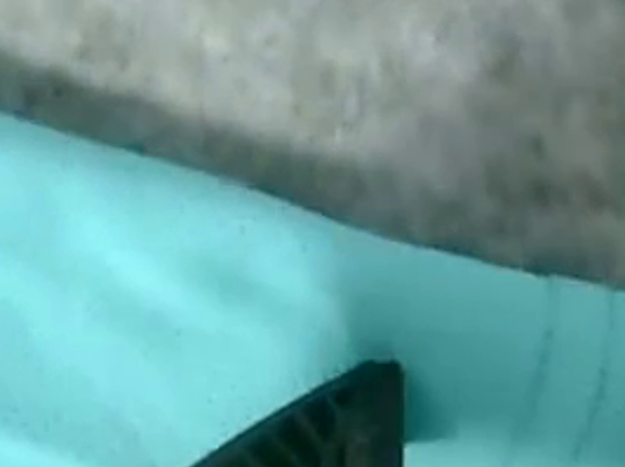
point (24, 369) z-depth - 121 millimetres
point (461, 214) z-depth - 112 millimetres
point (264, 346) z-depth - 116 millimetres
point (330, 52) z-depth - 106 millimetres
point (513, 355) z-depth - 114 millimetres
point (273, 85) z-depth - 109 millimetres
